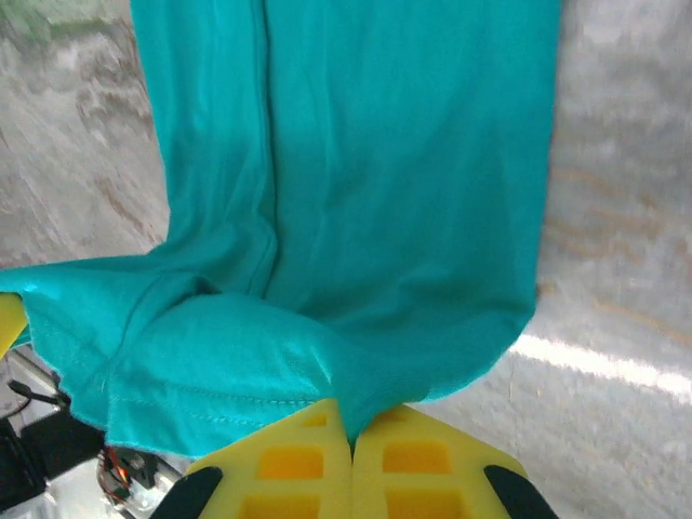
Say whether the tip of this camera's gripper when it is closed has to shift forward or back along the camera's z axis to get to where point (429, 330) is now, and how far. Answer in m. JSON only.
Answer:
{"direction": "forward", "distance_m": 0.068}

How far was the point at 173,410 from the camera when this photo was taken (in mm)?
145

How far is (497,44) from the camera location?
142 millimetres

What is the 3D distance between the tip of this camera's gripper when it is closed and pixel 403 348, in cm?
6.1

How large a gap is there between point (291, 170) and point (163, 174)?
4.51 inches

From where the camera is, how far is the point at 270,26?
0.649ft

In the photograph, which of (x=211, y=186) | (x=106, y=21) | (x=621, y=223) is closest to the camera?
(x=621, y=223)

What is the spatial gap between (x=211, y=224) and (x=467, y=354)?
164 millimetres

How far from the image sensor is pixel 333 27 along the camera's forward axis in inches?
6.99

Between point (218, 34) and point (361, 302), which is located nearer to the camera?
point (361, 302)

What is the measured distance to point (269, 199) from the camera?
8.75 inches

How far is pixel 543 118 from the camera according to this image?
0.460 ft

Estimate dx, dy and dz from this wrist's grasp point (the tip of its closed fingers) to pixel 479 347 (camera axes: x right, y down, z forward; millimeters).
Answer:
(45, -5, 55)

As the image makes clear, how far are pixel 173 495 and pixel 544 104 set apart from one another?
14.7 centimetres

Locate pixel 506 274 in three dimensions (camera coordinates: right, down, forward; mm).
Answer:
(59, 5, 157)

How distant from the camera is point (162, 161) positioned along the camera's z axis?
276 millimetres

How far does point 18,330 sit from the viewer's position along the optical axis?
0.602 ft

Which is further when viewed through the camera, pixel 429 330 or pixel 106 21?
pixel 106 21

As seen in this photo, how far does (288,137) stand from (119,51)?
0.512 ft

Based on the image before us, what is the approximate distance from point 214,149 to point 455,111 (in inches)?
5.53

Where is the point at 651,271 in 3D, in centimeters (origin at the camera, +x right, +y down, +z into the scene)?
(9.7, 0.4, 13.3)

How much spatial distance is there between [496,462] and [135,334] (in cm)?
13.6

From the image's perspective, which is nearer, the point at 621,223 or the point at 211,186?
the point at 621,223

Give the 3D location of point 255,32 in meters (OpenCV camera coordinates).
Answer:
(-0.044, -0.108, 0.200)

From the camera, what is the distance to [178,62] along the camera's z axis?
0.232 metres

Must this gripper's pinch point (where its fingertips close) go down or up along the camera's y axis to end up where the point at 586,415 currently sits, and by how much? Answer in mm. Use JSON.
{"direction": "down", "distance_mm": 23}

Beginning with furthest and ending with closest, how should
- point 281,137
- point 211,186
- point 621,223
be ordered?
point 211,186 → point 281,137 → point 621,223
